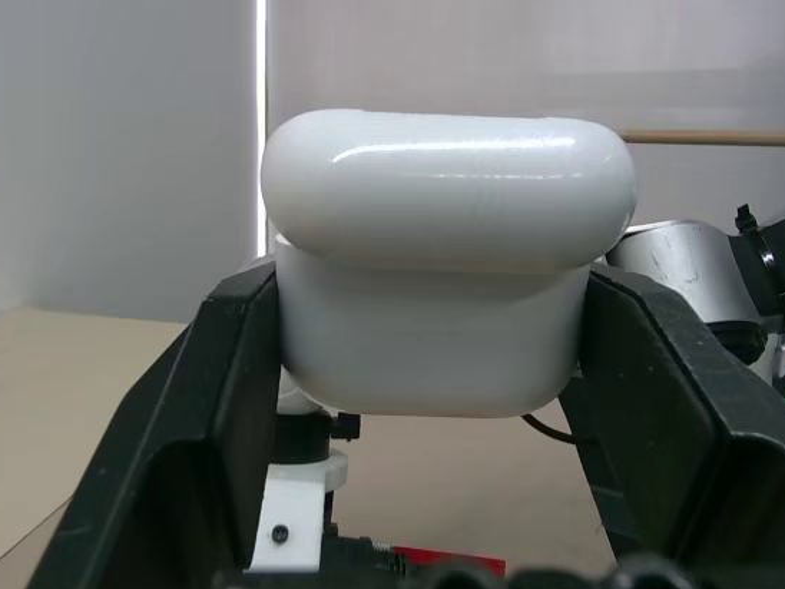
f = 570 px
Quick one: depth of the case at pixel (446, 284) (cm)? Leave out the unit. 8.4
What does the case at pixel (446, 284) measure across (cm)? Leave out the unit. 4.8
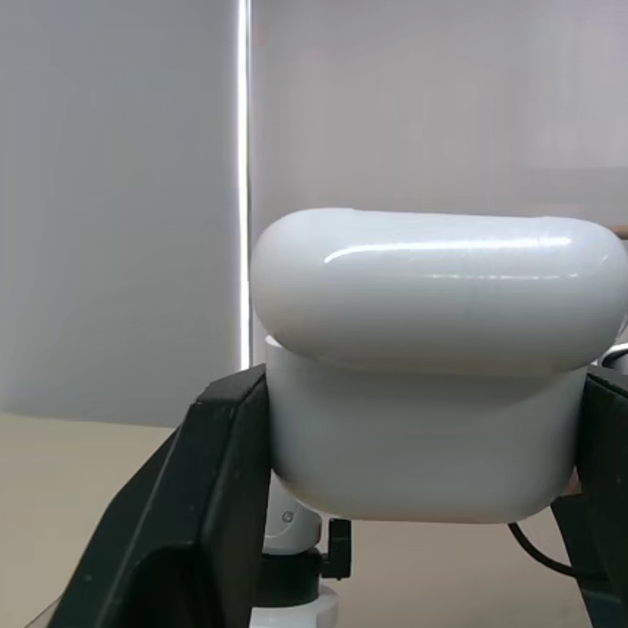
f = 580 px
Quick one: depth of the white case at pixel (436, 381) (cm)? Leave out the unit. 8.5
What does the white case at pixel (436, 381) measure across (cm)? Leave out the unit. 4.8
